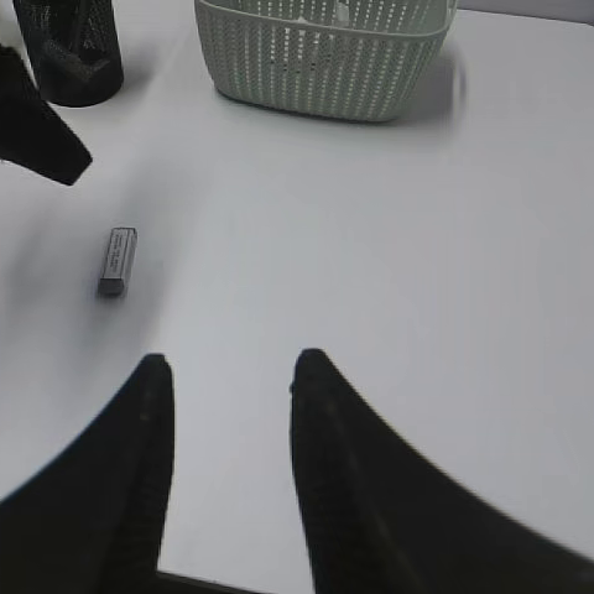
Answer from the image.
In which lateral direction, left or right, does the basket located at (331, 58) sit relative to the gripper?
Right
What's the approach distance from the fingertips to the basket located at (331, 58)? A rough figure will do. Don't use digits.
Three hundred seventy-four millimetres
